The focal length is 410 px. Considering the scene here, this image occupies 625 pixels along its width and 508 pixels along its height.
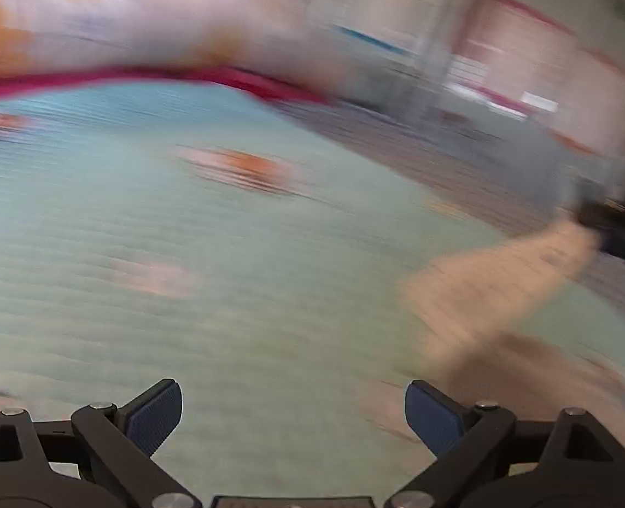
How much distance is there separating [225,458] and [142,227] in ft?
0.721

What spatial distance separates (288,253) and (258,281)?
2.63 inches

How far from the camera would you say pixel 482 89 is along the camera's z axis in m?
2.077

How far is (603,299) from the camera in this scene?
2.536 ft

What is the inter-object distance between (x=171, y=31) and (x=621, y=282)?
4.730 feet

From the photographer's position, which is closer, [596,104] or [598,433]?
[598,433]

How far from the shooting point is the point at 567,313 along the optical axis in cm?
56.3

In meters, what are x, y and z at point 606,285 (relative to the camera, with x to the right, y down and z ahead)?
(0.806, 0.068, 0.903)

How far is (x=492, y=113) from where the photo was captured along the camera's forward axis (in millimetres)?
2105

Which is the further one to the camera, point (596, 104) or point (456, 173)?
point (596, 104)

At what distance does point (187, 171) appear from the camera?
45.6 cm

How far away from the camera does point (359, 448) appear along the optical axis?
0.221 m

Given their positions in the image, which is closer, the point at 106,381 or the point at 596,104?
the point at 106,381

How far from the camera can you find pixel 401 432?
9.58 inches

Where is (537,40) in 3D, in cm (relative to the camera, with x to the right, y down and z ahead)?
(129.3, -123.9, 184.2)

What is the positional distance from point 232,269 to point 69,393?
0.174m

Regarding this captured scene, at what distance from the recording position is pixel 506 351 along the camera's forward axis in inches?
15.06
